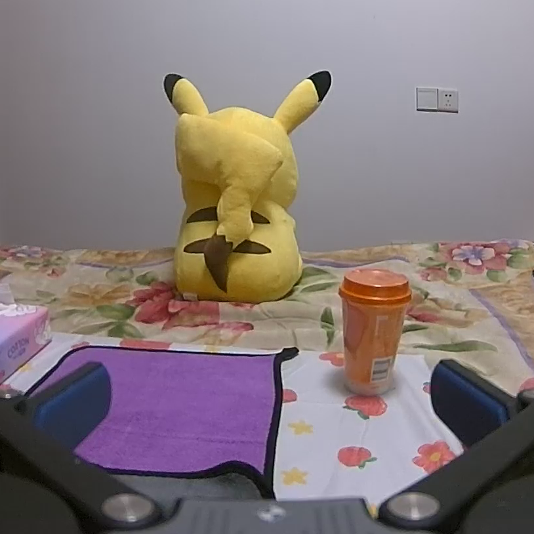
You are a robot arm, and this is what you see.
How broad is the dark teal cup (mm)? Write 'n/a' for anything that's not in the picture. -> n/a
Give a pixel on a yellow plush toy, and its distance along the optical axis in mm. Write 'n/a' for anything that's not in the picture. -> (235, 208), 815 mm
